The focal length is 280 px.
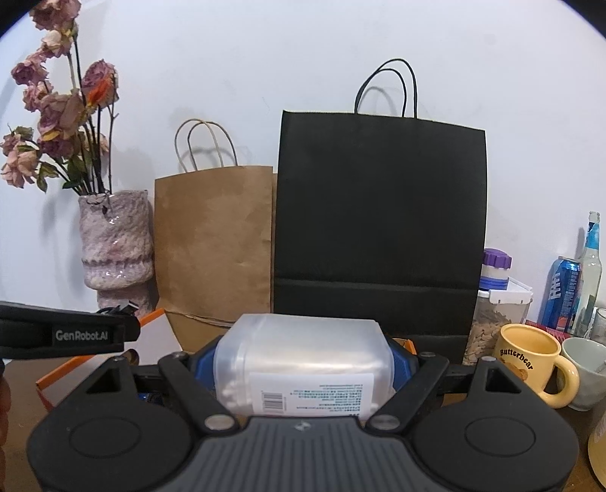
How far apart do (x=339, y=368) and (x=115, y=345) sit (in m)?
0.107

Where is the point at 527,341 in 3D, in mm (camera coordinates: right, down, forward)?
(320, 97, 300)

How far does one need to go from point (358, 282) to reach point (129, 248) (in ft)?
1.101

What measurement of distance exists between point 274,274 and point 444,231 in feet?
0.684

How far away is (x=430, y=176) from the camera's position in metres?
0.287

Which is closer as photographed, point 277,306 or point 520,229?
point 277,306

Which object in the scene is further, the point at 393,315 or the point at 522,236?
the point at 522,236

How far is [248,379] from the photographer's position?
84 mm

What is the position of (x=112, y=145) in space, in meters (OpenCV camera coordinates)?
(-0.387, -0.259, 0.427)

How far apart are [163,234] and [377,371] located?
1.372 feet

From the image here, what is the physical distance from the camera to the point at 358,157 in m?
0.296

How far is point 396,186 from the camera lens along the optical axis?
0.296m

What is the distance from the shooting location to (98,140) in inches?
11.04

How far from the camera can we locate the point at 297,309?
1.107ft

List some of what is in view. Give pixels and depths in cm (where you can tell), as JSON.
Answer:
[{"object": "yellow mug", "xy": [530, 360], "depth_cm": 23.9}, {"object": "blue can", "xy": [564, 293]}, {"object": "translucent plastic container", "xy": [303, 363], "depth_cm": 8.6}, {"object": "seed jar", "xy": [492, 314], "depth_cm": 31.7}, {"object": "white cup", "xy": [587, 371]}]

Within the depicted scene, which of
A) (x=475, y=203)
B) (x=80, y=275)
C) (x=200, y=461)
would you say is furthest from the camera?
(x=80, y=275)

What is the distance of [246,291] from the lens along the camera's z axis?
1.249 feet

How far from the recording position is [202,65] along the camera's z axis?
0.376 metres
